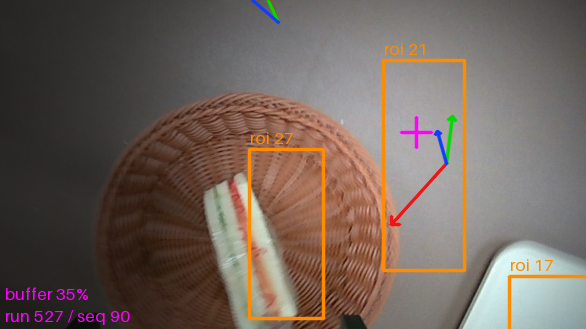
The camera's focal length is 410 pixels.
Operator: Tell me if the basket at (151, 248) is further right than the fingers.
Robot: no
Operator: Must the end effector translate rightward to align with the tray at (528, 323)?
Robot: yes
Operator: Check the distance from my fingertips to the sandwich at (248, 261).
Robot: roughly 7.2 inches
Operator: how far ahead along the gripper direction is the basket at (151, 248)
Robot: roughly 10.4 inches
